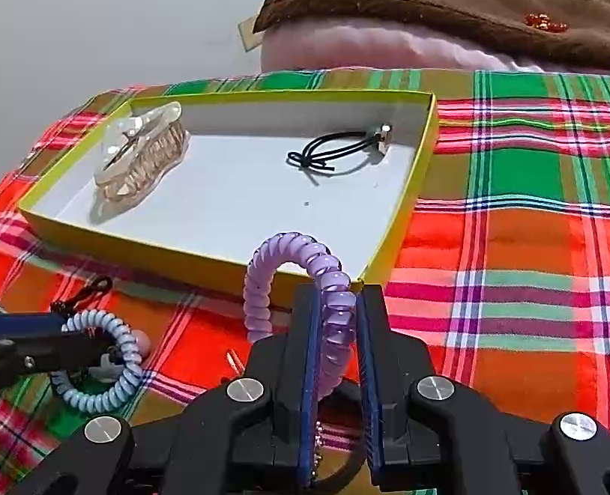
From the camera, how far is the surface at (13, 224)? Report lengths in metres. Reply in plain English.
The surface at (13, 224) sits about 0.338 metres away.

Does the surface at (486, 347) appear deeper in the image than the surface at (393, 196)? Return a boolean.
False

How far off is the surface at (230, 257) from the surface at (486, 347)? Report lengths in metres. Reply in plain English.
0.145 metres

